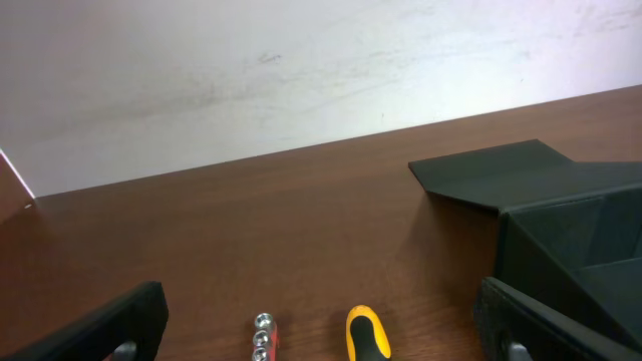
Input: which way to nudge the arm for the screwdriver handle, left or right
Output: Right
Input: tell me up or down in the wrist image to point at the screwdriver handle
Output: Down
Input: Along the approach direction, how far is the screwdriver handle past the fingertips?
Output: ~3.3 inches
